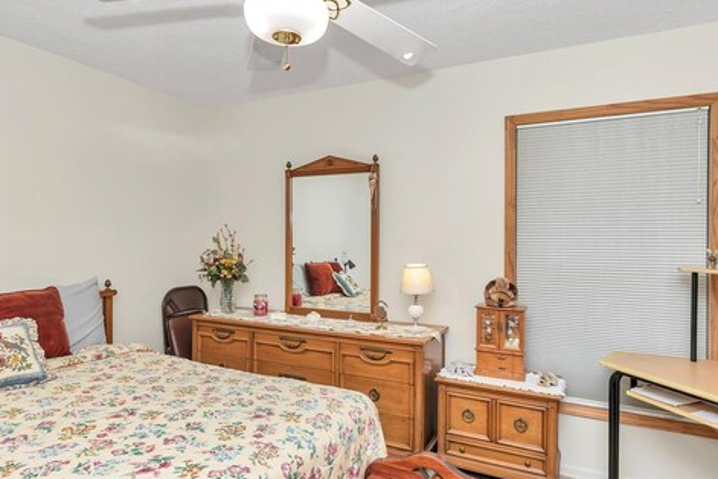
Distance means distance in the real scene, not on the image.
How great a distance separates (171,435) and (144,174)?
2.45 m

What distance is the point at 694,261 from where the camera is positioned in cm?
256

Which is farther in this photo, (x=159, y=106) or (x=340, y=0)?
(x=159, y=106)

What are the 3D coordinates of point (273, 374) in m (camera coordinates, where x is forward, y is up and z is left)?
(3.17, -0.93, 0.59)

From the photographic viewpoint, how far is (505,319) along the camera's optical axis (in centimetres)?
273

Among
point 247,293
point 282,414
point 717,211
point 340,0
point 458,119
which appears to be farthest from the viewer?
point 247,293

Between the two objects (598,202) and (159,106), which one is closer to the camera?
(598,202)

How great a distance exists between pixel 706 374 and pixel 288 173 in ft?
9.52

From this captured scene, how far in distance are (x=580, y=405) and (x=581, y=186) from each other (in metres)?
1.30

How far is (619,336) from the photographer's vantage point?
108 inches

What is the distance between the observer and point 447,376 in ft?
8.97

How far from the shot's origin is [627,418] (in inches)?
105

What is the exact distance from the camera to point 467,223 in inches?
122

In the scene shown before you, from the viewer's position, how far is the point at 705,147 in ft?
8.34

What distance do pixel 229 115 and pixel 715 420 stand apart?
3.82 meters

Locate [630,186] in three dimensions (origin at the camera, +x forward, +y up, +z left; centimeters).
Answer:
(271, 31, -158)

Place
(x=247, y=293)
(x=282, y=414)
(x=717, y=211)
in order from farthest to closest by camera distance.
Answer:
(x=247, y=293) → (x=717, y=211) → (x=282, y=414)

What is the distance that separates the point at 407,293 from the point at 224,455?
182 cm

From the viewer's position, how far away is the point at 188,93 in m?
3.68

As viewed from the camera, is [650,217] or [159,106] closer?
[650,217]

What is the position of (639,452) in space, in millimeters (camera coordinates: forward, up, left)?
(2641, -1198, -1579)

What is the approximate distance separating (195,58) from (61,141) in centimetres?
102

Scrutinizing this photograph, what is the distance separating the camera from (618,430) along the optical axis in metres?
2.40
